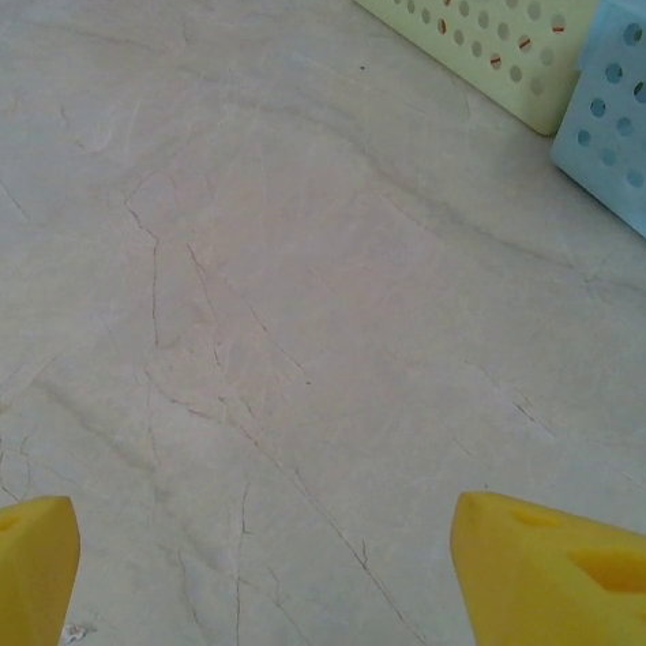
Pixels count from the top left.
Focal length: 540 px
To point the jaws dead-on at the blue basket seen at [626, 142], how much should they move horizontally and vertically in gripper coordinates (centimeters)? 14.7 cm to the right, 4.3 cm up
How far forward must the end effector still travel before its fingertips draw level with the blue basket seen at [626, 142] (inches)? 6.2 in
